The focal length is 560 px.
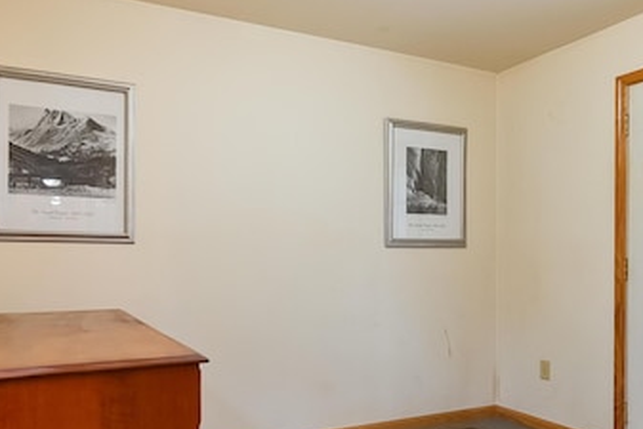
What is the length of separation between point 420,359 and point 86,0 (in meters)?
2.61

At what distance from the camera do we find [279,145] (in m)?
3.09

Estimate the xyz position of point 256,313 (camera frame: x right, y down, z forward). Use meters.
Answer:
(-0.34, 0.54, 2.94)

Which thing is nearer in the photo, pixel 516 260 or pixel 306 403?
pixel 306 403

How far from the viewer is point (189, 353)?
3.98ft

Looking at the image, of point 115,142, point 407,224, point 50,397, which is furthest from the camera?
point 407,224

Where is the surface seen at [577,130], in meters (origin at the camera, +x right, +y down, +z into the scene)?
(1.46, -0.46, 3.25)

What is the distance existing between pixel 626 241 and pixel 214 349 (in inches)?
87.5

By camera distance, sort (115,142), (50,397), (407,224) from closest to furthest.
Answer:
(50,397) < (115,142) < (407,224)

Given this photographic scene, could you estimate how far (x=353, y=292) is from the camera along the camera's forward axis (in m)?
3.21

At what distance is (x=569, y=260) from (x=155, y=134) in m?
2.38

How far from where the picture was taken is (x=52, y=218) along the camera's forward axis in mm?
2549

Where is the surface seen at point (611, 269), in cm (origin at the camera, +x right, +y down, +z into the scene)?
(156, 31, 297)

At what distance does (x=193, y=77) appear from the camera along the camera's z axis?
292 cm

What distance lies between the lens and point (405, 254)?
11.1ft

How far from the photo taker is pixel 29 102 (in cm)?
256

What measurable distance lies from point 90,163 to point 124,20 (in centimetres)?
71

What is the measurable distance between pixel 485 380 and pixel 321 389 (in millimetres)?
1214

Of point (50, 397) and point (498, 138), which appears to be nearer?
point (50, 397)

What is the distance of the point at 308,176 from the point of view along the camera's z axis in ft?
10.4

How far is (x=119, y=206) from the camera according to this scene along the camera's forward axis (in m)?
2.67

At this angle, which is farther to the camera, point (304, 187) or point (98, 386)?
point (304, 187)

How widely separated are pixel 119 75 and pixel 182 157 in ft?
1.53
